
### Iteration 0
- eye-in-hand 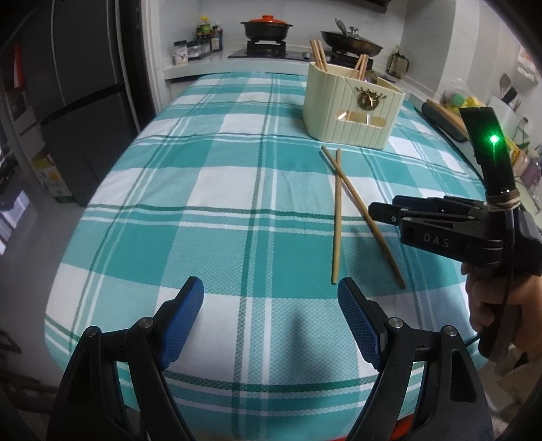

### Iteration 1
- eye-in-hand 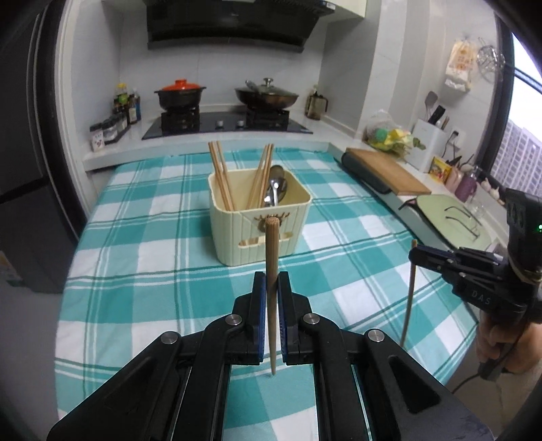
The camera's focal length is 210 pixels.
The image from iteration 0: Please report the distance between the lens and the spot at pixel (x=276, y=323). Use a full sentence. The camera sees the spot at pixel (x=276, y=323) at a depth of 15.8 cm.
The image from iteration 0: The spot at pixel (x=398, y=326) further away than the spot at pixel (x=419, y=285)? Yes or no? no
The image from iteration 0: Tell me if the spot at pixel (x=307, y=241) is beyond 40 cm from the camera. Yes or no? no
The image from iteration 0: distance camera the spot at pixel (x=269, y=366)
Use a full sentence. The camera depth at the spot at pixel (x=269, y=366) is 13.4 cm.
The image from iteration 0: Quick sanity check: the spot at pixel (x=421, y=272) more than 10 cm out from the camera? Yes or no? yes
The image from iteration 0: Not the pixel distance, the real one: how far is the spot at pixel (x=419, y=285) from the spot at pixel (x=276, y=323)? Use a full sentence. Measured point to point, the spot at pixel (x=419, y=285) and the spot at pixel (x=276, y=323) are 16.1 cm apart.
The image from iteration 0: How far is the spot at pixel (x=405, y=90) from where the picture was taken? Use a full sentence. The distance between the lens and the spot at pixel (x=405, y=90) is 61.2 cm.
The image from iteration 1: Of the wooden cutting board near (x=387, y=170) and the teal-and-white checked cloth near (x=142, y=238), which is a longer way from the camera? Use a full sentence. When the wooden cutting board near (x=387, y=170) and the teal-and-white checked cloth near (x=142, y=238) are compared by camera distance, the farther is the wooden cutting board.
